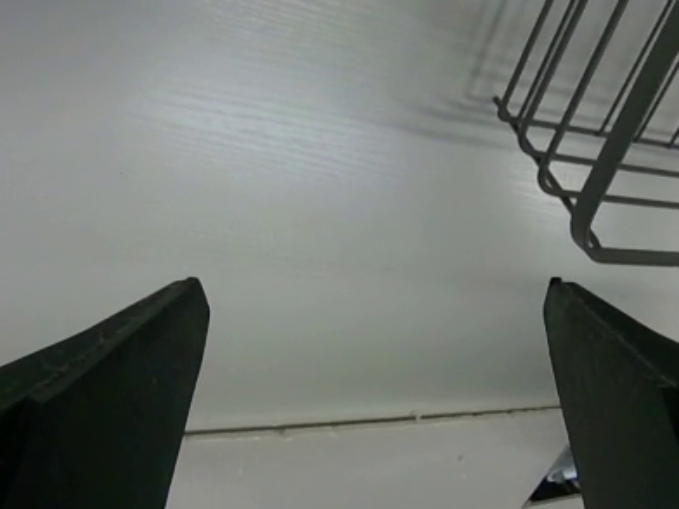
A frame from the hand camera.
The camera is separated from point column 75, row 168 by 28.5 cm.
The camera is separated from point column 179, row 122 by 28.7 cm.
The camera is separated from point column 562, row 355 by 13.2 cm.
